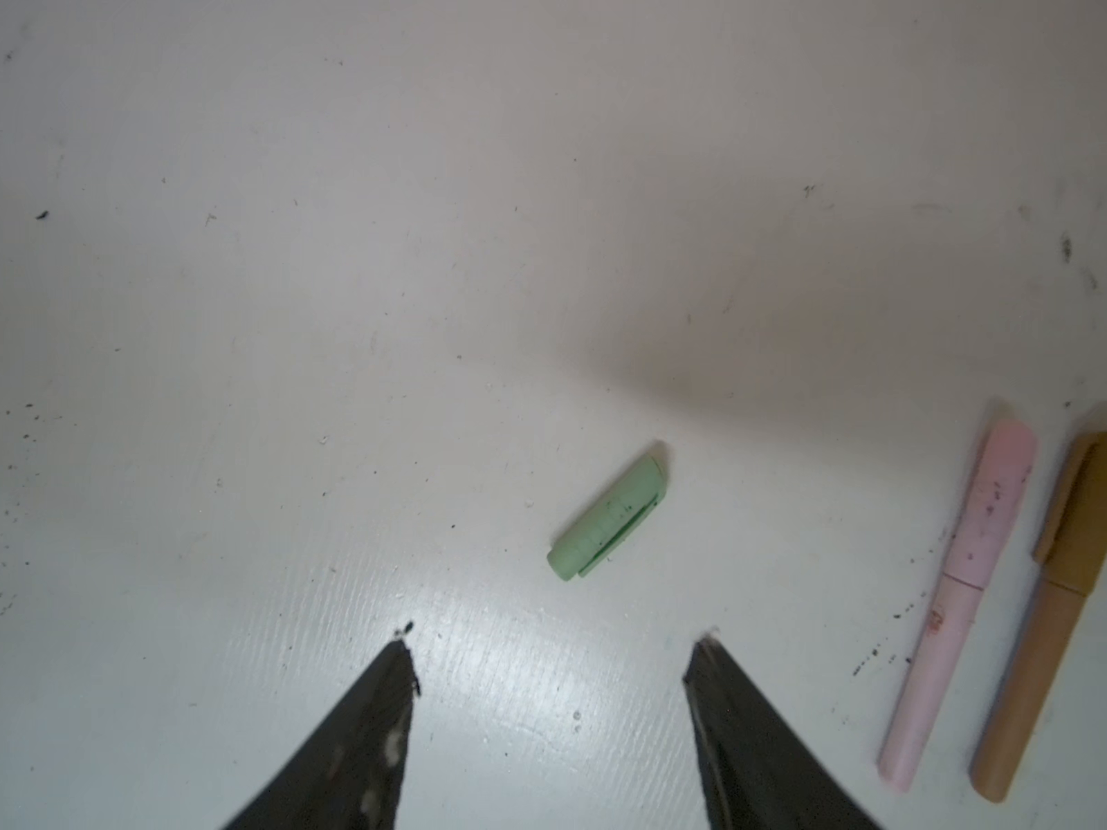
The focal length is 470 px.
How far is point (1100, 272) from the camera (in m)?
0.176
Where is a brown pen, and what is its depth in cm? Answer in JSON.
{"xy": [1103, 462], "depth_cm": 16.8}
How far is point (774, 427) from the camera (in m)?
0.187
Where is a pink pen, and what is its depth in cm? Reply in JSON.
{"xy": [1011, 445], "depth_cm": 17.0}
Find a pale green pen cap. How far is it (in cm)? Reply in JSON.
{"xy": [610, 520], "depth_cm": 18.6}
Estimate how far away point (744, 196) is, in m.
0.188
